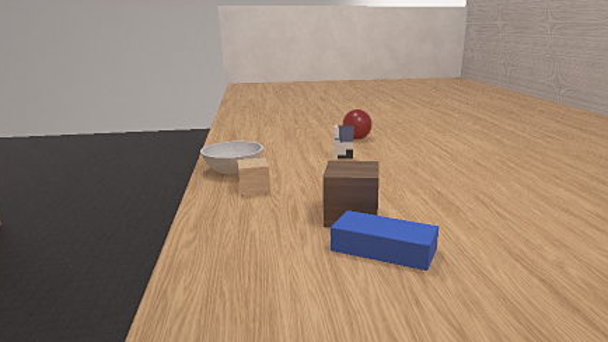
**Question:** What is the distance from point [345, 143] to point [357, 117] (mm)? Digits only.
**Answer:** 113

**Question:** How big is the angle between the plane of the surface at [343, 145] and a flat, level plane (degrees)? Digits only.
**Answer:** 90

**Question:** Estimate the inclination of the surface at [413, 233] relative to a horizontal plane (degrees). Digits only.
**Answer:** 0

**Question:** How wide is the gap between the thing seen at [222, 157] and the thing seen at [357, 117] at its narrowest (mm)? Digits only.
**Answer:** 194

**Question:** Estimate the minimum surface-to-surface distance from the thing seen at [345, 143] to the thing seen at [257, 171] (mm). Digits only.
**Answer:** 146

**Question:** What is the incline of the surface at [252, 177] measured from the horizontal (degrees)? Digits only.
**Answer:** 90

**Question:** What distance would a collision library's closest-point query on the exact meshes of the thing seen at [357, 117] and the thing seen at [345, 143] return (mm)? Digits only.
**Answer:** 94

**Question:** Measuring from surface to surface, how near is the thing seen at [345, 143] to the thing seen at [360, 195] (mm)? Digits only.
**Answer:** 192

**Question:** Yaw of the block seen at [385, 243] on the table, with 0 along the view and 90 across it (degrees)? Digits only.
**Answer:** 62

